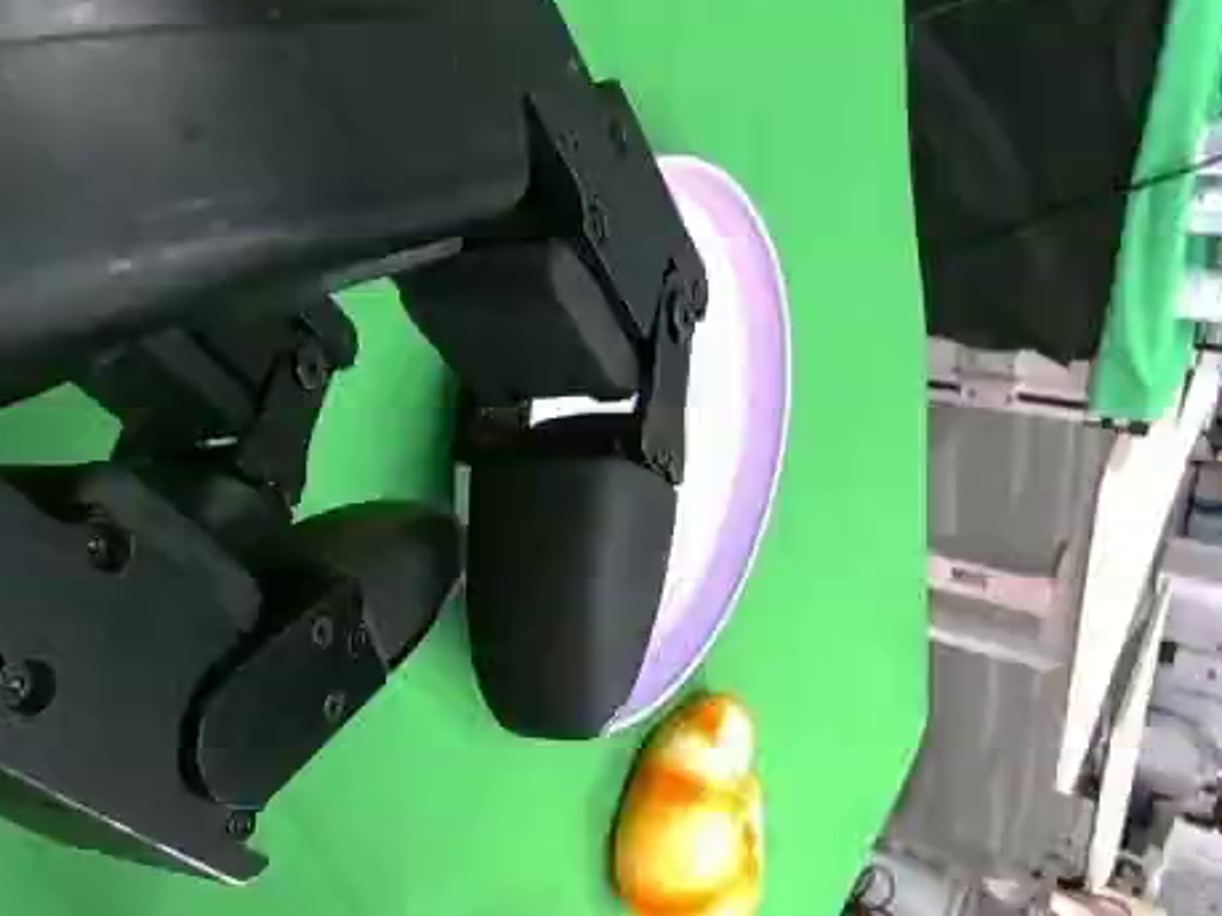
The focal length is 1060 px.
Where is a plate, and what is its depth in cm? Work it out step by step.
Location: (752, 360)
Edges: (694, 670), (732, 181)
Apparent size = √((732 - 694)² + (670 - 181)²) = 490 px
True size ≈ 18.5 cm
Distance from the camera = focal length × true size / apparent size = 1060 × 18.5 / 490 = 40.0 cm
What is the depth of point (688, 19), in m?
0.38
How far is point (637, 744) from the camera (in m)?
0.46
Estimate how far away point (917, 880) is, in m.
2.72
